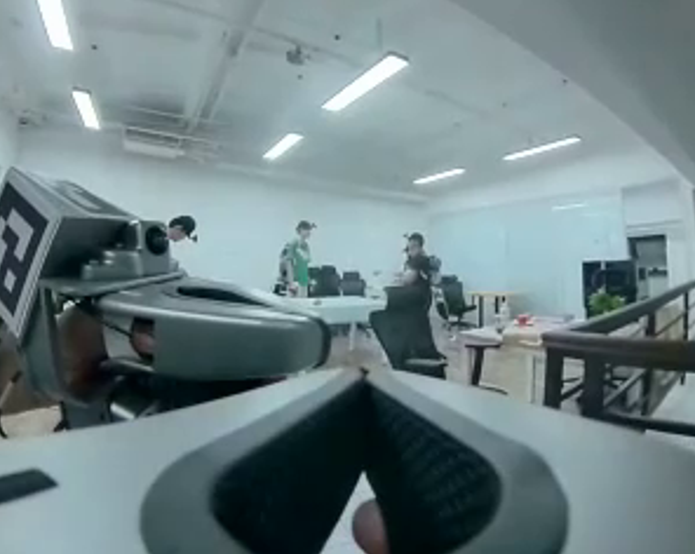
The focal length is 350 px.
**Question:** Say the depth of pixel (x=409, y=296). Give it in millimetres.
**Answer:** Pixel (x=409, y=296) sits about 2370 millimetres away.

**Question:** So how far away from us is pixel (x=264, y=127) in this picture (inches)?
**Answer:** Close to 216.9 inches.

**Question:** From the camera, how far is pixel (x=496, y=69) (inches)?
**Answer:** It's roughly 141.4 inches from the lens.

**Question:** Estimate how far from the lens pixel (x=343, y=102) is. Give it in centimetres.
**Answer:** Pixel (x=343, y=102) sits about 305.1 centimetres away.

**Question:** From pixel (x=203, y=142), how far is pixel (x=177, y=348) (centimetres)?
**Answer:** It's about 567.9 centimetres.

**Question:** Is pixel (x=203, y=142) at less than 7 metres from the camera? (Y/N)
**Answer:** Y

